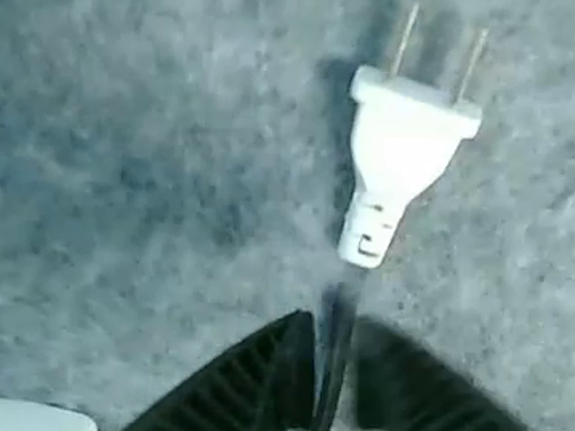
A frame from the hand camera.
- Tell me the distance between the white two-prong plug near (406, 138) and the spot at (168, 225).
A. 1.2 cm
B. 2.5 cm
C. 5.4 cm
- C
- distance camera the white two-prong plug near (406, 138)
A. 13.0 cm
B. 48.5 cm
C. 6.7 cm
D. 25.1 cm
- A
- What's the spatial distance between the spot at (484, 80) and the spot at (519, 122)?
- 1.1 cm.
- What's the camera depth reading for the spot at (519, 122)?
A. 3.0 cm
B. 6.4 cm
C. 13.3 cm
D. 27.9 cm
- C
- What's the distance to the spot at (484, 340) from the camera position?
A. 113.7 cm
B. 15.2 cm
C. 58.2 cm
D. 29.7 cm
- B
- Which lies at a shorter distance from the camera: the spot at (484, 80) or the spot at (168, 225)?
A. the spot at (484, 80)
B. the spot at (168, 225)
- A
